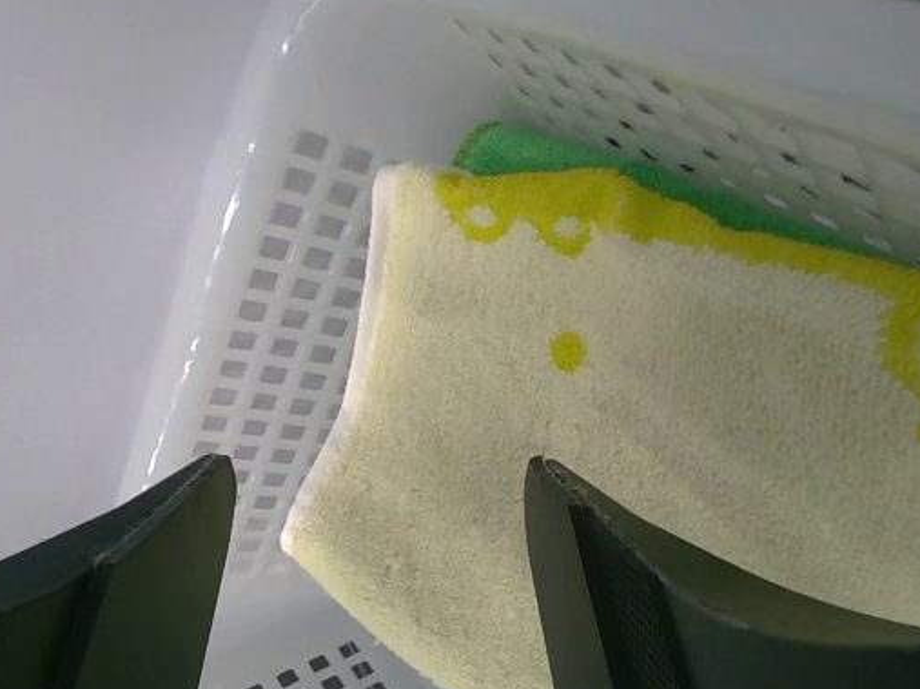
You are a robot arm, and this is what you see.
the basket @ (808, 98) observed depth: 9.5 centimetres
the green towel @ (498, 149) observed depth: 18.2 centimetres
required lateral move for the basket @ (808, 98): right
